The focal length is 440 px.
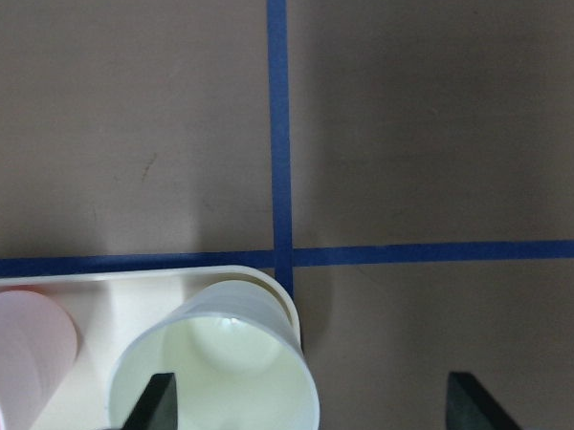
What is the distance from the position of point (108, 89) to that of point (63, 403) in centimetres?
17.3

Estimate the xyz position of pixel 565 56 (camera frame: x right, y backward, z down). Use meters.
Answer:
(0.141, -0.226, -0.080)

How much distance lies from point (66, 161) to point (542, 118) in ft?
0.809

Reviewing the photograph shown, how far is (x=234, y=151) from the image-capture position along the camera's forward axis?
0.754 feet

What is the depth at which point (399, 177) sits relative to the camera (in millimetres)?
233

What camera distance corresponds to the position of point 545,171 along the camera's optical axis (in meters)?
0.233

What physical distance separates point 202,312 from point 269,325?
0.027 metres

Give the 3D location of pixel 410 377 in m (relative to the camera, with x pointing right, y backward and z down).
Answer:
(0.069, -0.246, 0.091)

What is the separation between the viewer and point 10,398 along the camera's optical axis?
0.164 meters

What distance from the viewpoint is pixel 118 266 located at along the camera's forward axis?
23.6 cm

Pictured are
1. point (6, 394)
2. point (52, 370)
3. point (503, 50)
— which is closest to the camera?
point (6, 394)

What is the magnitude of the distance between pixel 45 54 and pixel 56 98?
22 mm

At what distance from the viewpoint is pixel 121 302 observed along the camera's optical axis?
23.7cm

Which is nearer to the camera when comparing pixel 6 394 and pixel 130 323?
pixel 6 394

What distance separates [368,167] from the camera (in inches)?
9.13

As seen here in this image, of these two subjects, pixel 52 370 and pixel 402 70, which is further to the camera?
pixel 402 70

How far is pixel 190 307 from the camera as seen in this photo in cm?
18.9
